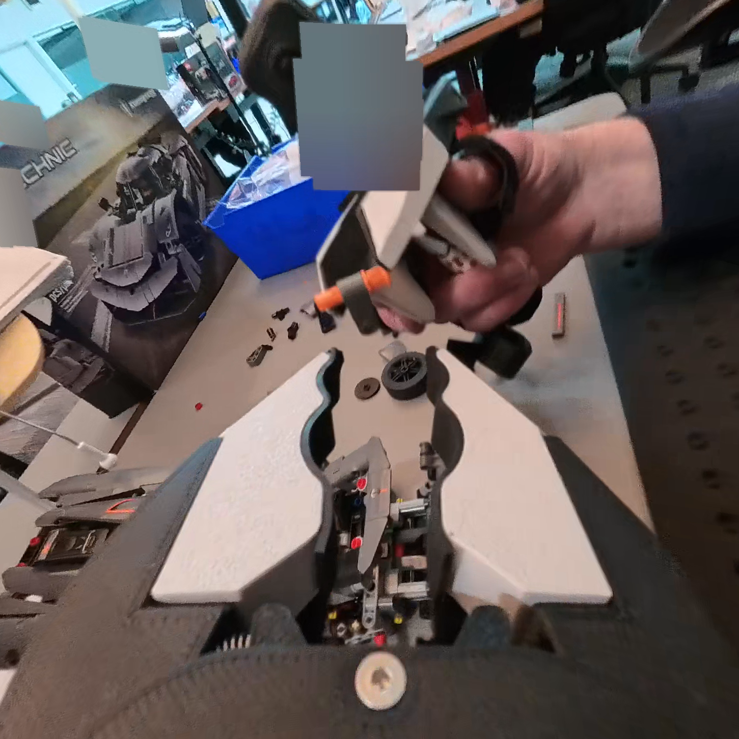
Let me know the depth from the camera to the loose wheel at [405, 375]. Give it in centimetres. 33.3
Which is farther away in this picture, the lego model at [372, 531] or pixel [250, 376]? pixel [250, 376]
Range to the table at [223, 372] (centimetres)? 48.9
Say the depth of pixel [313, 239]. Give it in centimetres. 55.0
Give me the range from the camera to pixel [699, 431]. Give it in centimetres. 20.2
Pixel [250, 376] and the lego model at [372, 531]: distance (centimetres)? 31.6
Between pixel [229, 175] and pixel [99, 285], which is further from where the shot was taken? pixel [229, 175]
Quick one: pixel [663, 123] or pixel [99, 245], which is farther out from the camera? pixel [99, 245]
